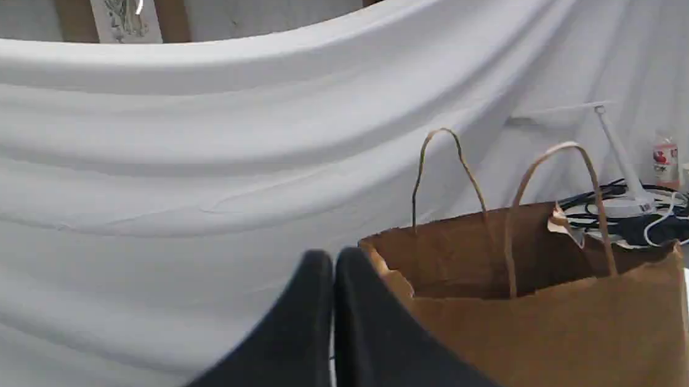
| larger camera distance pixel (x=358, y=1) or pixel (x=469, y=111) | pixel (x=358, y=1) |
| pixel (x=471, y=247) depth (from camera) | 0.54 metres |
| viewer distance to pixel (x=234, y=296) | 1.31 metres |
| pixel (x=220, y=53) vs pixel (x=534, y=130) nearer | pixel (x=220, y=53) |
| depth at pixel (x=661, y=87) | 1.90 metres |
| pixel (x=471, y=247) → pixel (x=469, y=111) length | 1.01 metres |
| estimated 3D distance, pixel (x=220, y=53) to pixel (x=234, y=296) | 0.56 metres |
